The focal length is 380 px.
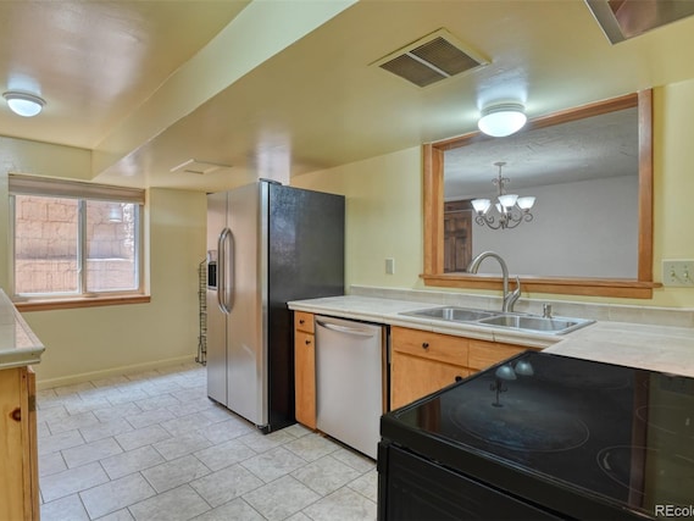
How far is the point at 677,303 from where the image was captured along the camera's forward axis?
1.77 m

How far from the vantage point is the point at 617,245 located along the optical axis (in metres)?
4.87

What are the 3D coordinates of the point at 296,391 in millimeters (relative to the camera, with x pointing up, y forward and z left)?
(-964, 2831, 371)

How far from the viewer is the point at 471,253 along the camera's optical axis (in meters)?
6.46

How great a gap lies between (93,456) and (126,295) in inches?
81.8

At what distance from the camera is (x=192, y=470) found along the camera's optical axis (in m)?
2.22

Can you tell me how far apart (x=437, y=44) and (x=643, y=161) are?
4.06ft

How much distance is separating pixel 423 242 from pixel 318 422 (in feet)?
4.80

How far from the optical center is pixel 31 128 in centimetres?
309

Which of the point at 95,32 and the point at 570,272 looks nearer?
the point at 95,32

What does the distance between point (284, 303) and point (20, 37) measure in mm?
2029

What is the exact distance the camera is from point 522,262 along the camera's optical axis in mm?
5788

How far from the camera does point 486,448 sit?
2.24 feet

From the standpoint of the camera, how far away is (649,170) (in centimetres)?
185

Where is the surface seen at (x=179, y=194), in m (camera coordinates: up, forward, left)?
(0.76, 4.40, 1.93)

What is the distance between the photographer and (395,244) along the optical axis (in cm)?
297

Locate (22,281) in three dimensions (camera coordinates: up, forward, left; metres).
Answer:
(-0.19, 3.50, 2.99)

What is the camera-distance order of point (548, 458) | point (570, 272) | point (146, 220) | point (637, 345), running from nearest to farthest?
point (548, 458) → point (637, 345) → point (146, 220) → point (570, 272)

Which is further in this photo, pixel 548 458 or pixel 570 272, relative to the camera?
pixel 570 272

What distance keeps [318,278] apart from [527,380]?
2.14 m

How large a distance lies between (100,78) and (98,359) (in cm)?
283

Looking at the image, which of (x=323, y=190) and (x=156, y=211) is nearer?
(x=323, y=190)

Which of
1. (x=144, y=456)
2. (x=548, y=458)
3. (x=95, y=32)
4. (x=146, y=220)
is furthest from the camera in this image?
(x=146, y=220)
